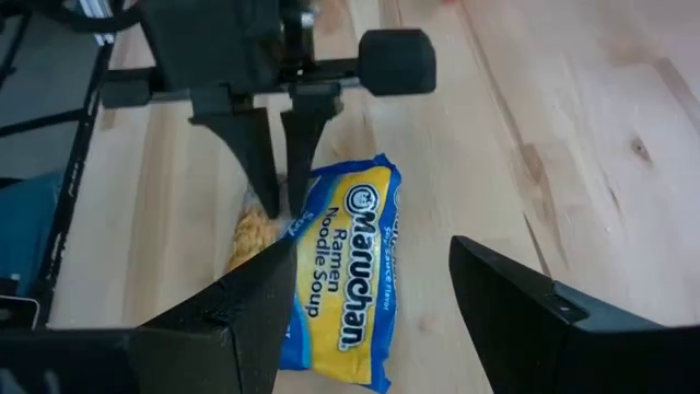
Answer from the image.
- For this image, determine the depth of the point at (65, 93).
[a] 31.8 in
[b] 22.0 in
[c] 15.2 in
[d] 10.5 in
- c
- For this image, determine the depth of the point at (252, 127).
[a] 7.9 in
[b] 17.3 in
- a
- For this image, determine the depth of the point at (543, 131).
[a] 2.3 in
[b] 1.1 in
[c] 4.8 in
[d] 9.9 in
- d
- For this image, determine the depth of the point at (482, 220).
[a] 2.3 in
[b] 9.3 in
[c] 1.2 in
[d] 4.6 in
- b
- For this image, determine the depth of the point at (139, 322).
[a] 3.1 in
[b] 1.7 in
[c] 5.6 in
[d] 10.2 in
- d
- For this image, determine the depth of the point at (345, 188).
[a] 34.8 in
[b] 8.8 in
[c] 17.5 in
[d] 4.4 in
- b
